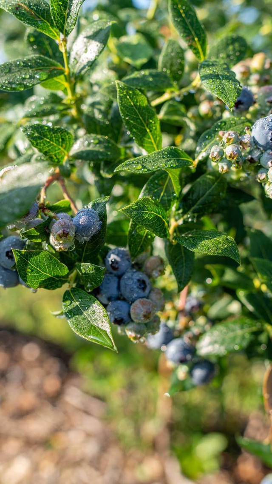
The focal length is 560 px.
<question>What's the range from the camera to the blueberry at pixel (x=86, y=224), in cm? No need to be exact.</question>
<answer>24 centimeters</answer>
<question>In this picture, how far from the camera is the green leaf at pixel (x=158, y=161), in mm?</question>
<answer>245 millimeters</answer>
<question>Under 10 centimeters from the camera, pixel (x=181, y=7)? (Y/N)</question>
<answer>N</answer>
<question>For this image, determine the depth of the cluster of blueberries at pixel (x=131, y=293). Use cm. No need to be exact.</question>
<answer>26 centimeters</answer>
